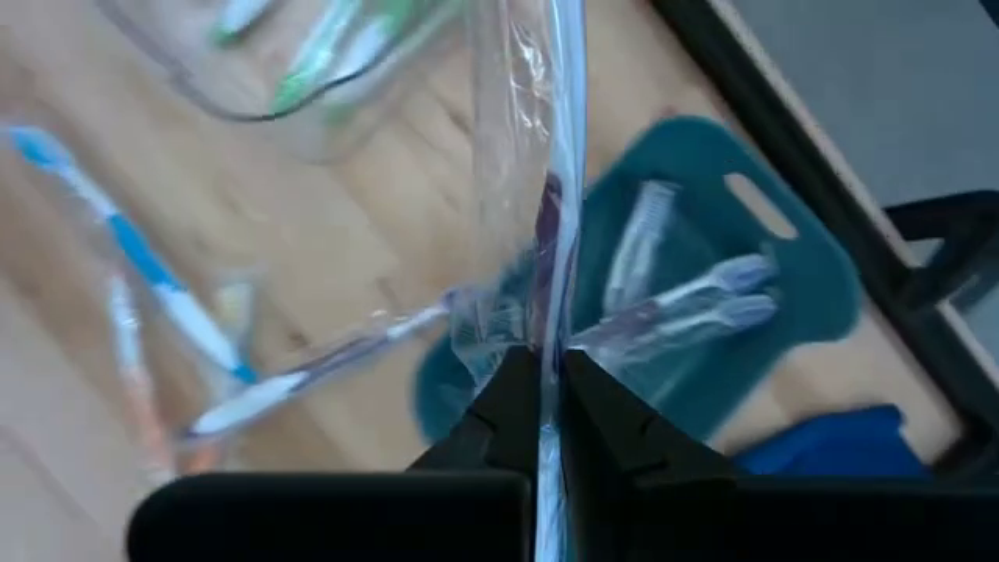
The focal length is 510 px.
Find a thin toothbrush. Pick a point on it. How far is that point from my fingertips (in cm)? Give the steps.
Where the fingertips would meet: pixel (550, 369), depth ≈ 10.9 cm
Thin toothbrush: pixel (275, 391), depth ≈ 27.0 cm
Ahead = object depth - fingertip depth = 27.0 - 10.9 = 16.1 cm
Right of the fingertips ≈ -13.2 cm
Down from the fingertips ≈ 3.9 cm
Total distance = sqrt(ahead^2 + right^2 + down^2) = sqrt(16.1^2 + (-13.2)^2 + 3.9^2) = 21.2 cm
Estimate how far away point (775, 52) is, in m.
0.350
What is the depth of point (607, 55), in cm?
32.1
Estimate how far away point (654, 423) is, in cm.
7.0
